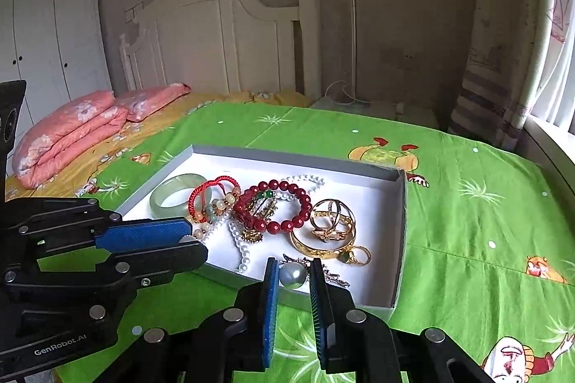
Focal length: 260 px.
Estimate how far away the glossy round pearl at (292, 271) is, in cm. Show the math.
Real span ≈ 1.4 cm
Endpoints: (292, 262), (292, 289)
Span in pixels = 289 − 262 = 27 px
Distance = focal length × real span / span in pixels = 260 × 1.4 / 27 = 13.5 cm
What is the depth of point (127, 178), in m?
0.357
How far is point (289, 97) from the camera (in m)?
1.067
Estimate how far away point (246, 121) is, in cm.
48.3
